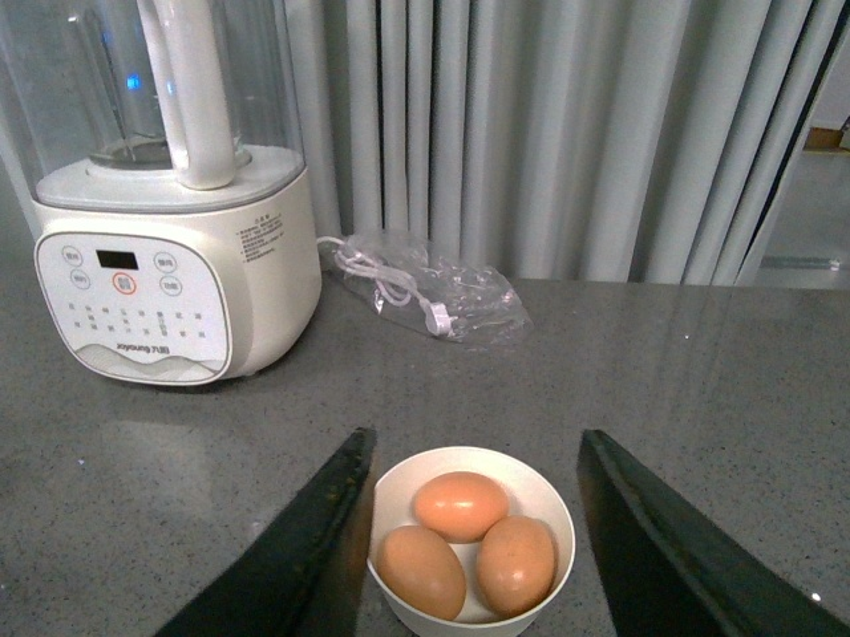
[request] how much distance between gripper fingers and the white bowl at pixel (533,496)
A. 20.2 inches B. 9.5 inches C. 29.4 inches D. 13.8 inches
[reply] B
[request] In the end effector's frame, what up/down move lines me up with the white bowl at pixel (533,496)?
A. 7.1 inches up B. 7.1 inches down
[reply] B
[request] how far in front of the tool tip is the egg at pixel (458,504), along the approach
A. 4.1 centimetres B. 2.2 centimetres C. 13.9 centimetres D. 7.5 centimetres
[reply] C
